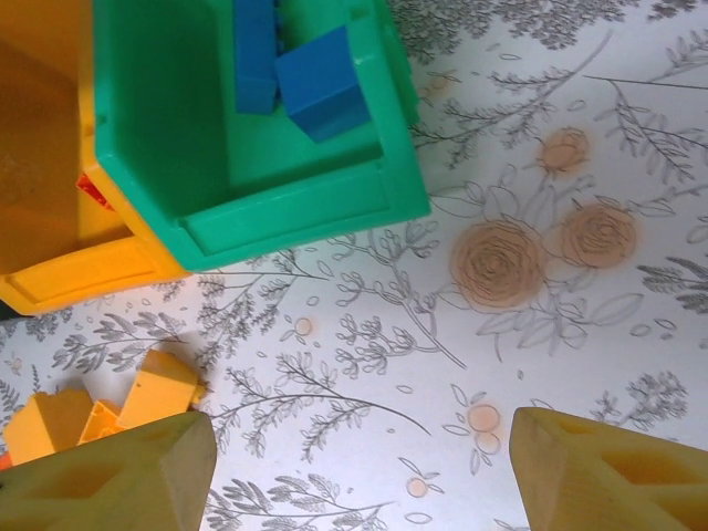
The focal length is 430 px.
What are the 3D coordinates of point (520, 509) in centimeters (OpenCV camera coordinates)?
(6.5, 9.8, 17.1)

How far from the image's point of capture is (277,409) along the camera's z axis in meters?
0.216

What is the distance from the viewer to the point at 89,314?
273 mm

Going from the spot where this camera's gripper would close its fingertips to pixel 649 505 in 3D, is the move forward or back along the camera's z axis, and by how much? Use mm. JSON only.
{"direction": "back", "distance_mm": 37}

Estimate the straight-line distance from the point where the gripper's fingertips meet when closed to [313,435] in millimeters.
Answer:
125

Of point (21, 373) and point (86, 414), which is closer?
point (86, 414)

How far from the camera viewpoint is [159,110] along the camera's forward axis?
0.647 ft

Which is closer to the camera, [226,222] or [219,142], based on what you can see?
[226,222]

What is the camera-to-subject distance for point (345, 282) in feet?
0.696

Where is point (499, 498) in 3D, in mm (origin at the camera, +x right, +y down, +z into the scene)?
(58, 95, 174)

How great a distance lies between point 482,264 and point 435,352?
0.044 metres

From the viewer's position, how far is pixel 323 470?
203 mm

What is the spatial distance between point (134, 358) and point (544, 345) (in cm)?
22.5

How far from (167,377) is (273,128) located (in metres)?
0.142

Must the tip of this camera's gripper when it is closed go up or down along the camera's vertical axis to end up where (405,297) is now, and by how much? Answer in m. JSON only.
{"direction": "up", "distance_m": 0.021}

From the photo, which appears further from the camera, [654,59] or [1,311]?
[1,311]

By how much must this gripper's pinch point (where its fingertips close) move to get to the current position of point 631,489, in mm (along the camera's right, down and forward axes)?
(37, -4, -34)

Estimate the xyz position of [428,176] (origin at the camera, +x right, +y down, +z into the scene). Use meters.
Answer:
(0.034, -0.042, 0.204)

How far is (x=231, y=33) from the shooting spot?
0.258m

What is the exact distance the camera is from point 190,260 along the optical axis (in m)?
0.202

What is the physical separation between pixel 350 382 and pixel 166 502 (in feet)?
0.446

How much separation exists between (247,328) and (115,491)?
170 mm

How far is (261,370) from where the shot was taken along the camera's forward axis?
0.730ft

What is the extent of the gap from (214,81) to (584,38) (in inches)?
7.55

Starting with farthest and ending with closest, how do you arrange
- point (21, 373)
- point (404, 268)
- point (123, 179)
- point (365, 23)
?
point (21, 373)
point (404, 268)
point (123, 179)
point (365, 23)

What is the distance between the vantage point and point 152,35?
20.4cm

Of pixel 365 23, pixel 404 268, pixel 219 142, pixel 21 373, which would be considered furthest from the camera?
pixel 21 373
